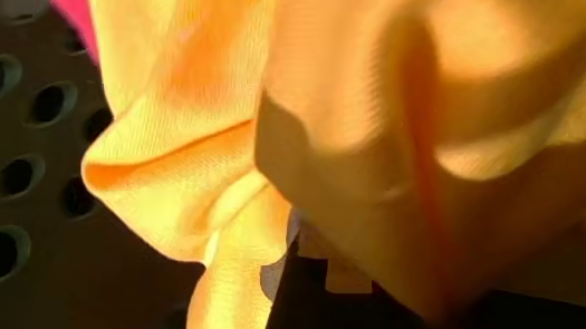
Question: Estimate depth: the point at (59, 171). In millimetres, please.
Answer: about 243 mm

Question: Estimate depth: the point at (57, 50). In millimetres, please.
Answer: about 219 mm

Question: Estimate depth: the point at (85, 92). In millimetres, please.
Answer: about 234 mm

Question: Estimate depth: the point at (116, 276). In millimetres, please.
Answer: about 256 mm

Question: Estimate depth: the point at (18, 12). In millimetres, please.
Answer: about 204 mm

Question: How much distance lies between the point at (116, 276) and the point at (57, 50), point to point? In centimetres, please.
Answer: about 8.1 cm

